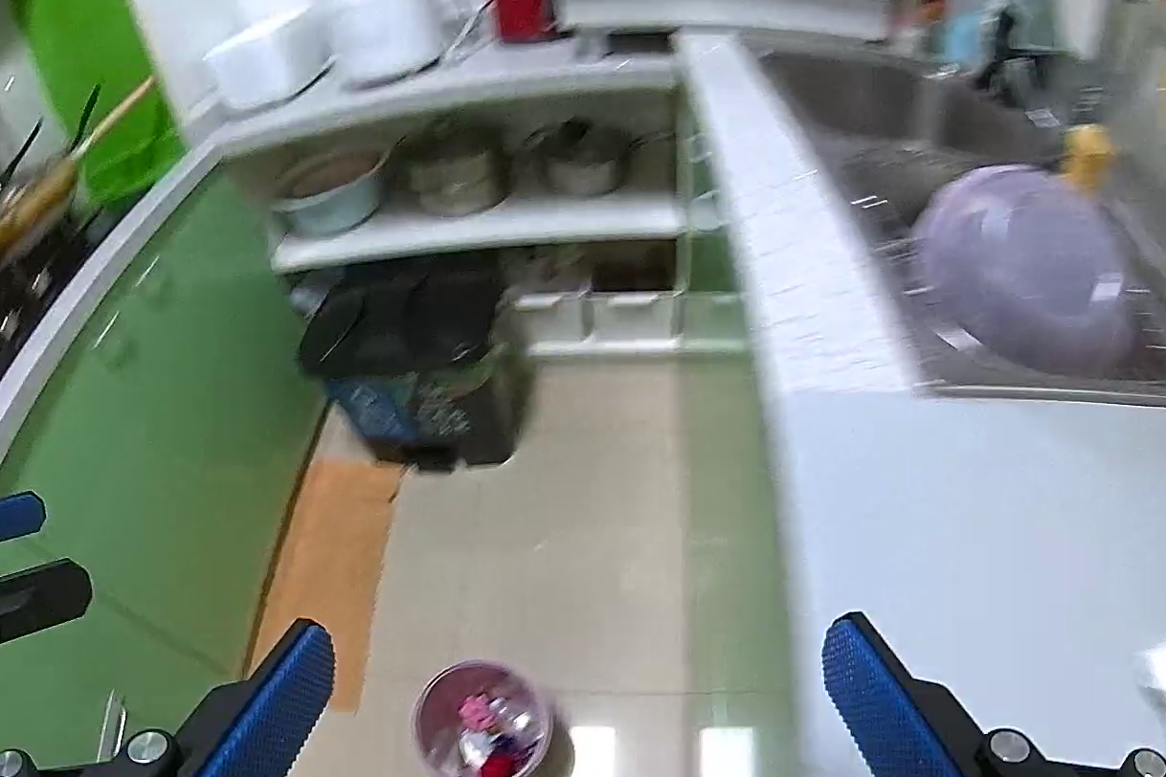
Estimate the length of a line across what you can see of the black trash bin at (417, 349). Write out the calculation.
True span: about 47.0 cm
Opposite edges: (403, 262), (425, 468)
Span in pixels = sqrt((425 - 403)^2 + (468 - 262)^2) = 207 px
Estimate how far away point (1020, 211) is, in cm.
31.1
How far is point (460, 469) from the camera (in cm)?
134.4
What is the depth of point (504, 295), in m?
1.161
